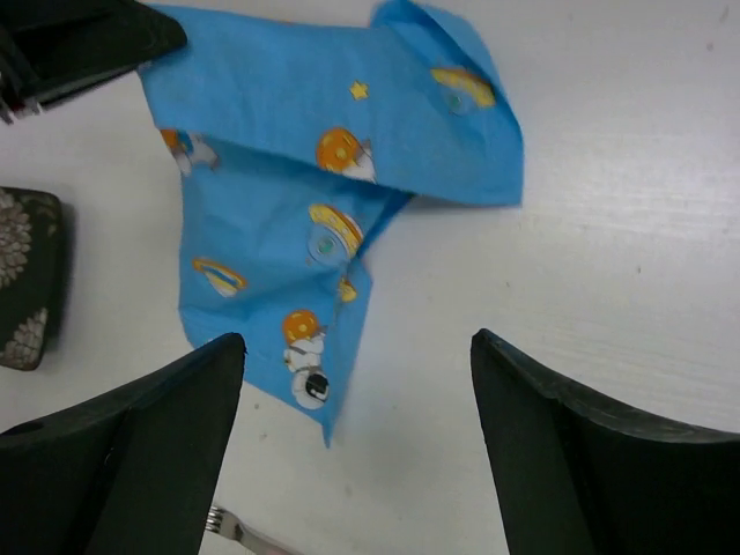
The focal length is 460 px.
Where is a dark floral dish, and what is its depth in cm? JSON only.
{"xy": [23, 278], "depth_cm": 50.3}
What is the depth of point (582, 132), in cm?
32.0
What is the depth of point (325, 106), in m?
0.280
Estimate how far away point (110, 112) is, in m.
0.479
